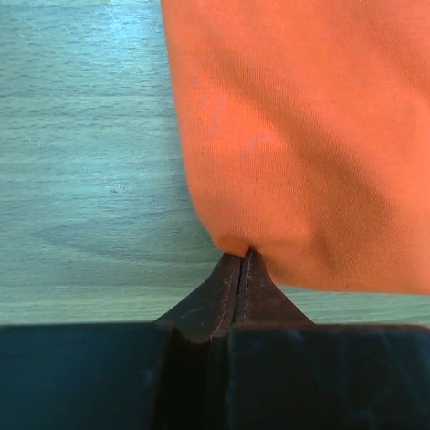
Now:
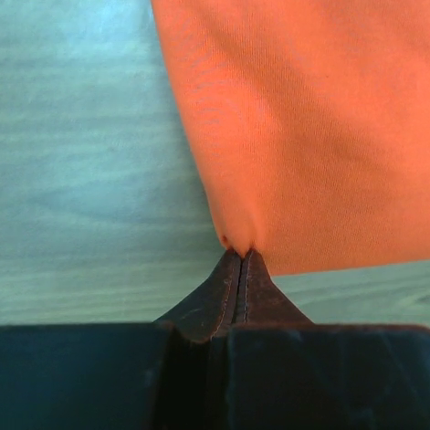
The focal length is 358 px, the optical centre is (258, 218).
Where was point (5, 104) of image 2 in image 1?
[16, 147]
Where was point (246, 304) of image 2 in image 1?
on the gripper
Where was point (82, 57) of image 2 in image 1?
[91, 107]
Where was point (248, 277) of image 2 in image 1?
on the gripper
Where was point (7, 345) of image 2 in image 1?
on the gripper
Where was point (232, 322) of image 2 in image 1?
on the gripper
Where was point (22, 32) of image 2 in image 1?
[37, 84]
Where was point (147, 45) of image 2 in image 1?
[152, 99]
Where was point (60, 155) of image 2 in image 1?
[65, 194]
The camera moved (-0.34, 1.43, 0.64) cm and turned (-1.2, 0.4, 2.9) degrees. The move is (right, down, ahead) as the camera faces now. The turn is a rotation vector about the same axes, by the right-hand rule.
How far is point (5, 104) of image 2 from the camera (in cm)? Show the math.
In image 1: (16, 147)
Lens distortion: small
Corrected for the turn = (16, 147) rotated by (1.2, -0.4, -2.9) degrees = (8, 151)
Shift in y = 151 - 104 = 47 px
Pixels from centre = 151 - 218 = -67 px
Depth = (focal length * move down - pixels from centre * move ahead) / shift = (358 * 1.43 - (-67) * 0.64) / 47 = (511.94 - (-42.88)) / 47 = 554.82 / 47 = 11.8 cm
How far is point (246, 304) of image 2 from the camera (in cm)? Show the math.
In image 1: it moves with the camera, so can't triangulate
Depth by eye ≈ 8.8 cm
